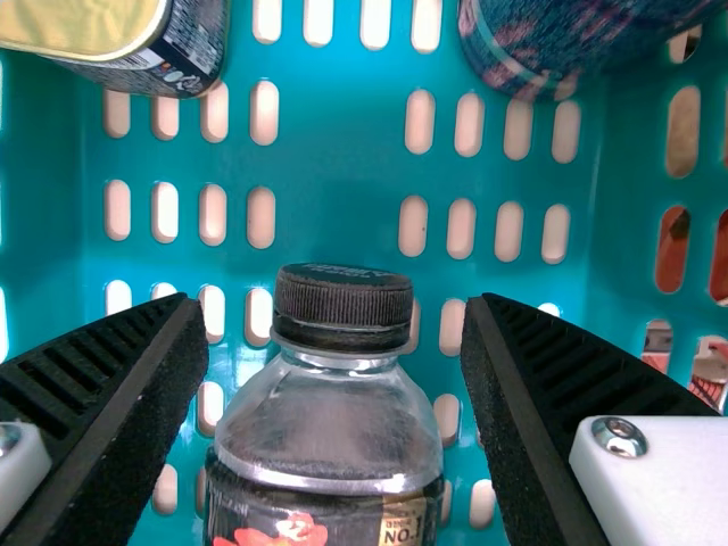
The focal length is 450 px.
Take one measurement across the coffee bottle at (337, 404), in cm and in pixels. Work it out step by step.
Physical size ≈ 5.8 cm
Edges: (229, 404), (429, 404)
Size in the image = 429 - 229 = 200 px
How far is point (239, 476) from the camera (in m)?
0.11
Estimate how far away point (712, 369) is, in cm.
11.5
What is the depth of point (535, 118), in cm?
16.1
